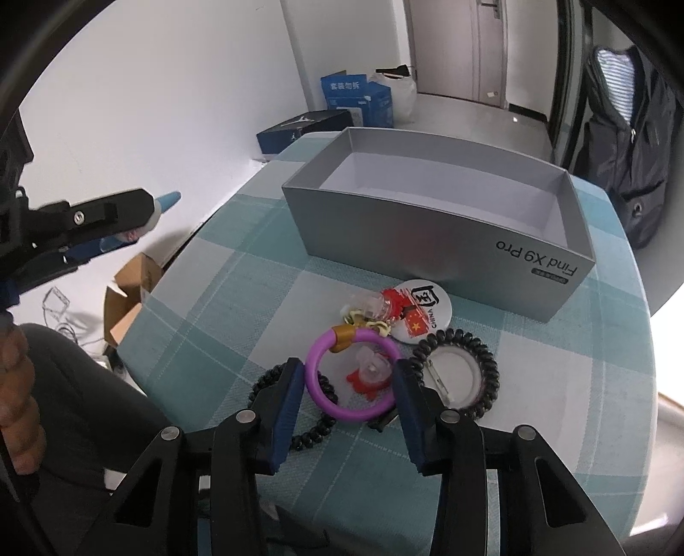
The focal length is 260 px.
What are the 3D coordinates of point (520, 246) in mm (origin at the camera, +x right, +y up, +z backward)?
(82, 24, -106)

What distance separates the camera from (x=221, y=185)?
0.900 m

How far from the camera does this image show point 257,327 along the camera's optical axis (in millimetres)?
169

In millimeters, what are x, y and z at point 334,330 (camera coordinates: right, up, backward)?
(-8, -18, -136)

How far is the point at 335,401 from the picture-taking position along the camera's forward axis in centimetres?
13.4

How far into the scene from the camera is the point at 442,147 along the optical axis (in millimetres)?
170

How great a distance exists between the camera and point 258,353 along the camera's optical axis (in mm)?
159

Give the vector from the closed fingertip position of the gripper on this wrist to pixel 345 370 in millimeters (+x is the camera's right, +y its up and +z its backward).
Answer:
(-3, -5, -17)

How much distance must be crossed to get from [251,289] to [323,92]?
54.77 inches

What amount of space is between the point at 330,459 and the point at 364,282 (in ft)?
0.372

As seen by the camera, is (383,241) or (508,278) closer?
(508,278)

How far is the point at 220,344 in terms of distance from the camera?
165 mm

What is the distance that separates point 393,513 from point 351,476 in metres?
0.030

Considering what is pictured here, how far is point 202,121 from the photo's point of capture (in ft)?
2.265

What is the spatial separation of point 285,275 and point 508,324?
0.517ft

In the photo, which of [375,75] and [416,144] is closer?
[416,144]

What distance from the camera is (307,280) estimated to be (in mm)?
185

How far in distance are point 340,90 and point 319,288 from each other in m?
1.341

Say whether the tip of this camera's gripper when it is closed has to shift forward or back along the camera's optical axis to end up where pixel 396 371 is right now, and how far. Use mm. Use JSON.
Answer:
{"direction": "back", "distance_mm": 22}

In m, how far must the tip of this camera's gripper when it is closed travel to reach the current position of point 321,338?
0.022

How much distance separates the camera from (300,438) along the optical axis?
0.122 m

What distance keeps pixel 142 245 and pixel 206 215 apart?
29.0 cm

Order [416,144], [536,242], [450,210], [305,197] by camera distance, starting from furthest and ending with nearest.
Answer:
[450,210]
[416,144]
[305,197]
[536,242]

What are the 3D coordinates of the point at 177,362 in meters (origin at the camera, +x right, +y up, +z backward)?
(-0.127, -0.049, -0.161)

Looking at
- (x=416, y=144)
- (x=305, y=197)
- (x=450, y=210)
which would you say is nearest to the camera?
(x=305, y=197)

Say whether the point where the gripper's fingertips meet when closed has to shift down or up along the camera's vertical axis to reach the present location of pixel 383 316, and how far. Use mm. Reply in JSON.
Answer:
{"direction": "up", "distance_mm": 25}

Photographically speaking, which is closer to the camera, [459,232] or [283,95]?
[459,232]
